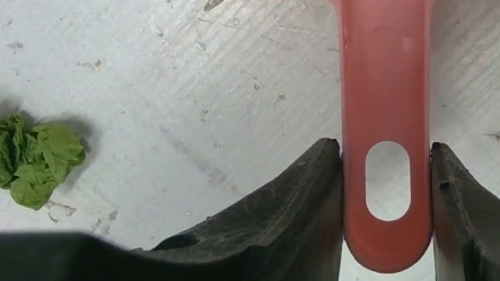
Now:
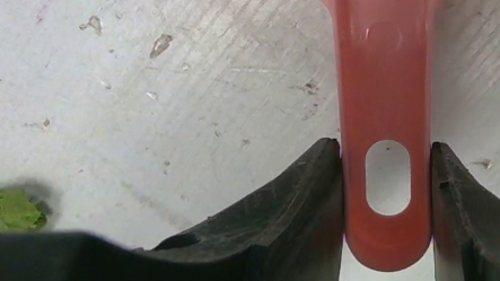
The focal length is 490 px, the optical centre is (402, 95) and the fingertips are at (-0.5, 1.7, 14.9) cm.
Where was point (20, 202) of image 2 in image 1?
[66, 135]
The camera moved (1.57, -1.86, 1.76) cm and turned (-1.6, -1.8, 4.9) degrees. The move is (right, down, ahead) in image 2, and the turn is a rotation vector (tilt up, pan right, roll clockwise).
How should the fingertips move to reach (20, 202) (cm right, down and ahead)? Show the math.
Same point in image 1: (66, 135)
Lens distortion: small
Without the rotation = (66, 135) rotated by (1.6, 1.8, -4.9) degrees = (93, 148)
Disparity in x = 93 - 20 = 73 px
Pixels from centre = 93 - 402 = -309 px
Depth = (focal length × move right - pixels from centre × move ahead) / disparity = (490 × 1.57 - (-309) × 1.76) / 73 = (769.3 - (-543.84)) / 73 = 1313.14 / 73 = 18.0 cm
Right of the camera ≈ -14.3 cm
Down from the camera ≈ 4.0 cm
From the fingertips = (right, down, depth) - fingertips = (-14.3, 4.0, 18.0) - (-0.5, 1.7, 14.9) = (-13.8, 2.3, 3.1) cm
Would closing now pinch that exact spot? no
